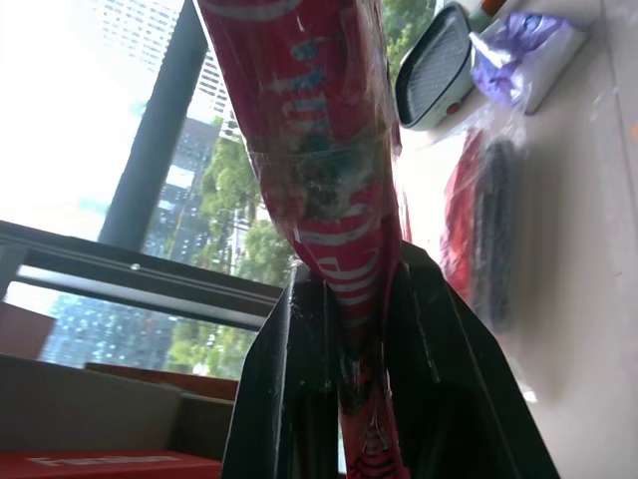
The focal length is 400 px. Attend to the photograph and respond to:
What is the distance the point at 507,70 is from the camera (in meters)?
0.427

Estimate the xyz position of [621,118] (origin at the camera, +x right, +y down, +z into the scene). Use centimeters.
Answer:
(26.6, -10.8, 34.1)

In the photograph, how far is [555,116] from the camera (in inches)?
16.05

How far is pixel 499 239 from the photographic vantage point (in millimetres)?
392

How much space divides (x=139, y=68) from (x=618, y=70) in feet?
3.104

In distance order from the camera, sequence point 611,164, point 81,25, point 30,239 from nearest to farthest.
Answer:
point 611,164
point 30,239
point 81,25

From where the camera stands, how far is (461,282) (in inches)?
15.03

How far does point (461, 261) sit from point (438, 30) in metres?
0.434

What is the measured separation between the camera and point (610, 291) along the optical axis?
309 millimetres

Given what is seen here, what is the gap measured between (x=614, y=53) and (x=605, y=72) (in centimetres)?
1.8

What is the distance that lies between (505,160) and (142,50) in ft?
2.924

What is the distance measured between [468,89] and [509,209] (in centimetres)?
23.2

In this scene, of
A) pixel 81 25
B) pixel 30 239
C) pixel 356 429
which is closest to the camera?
pixel 356 429

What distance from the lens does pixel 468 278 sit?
14.80 inches

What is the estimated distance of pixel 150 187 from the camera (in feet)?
2.951

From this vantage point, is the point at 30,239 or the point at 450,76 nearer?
the point at 450,76

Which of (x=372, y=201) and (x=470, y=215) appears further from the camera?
(x=470, y=215)

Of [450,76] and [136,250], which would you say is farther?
[136,250]

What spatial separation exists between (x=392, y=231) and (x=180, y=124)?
97.2 cm

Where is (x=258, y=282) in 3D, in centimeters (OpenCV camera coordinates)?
(-13.3, 9.2, 87.3)

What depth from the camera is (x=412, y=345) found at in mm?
61

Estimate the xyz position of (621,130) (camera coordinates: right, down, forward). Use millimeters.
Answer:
(263, -97, 338)

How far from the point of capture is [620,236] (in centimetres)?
31.3
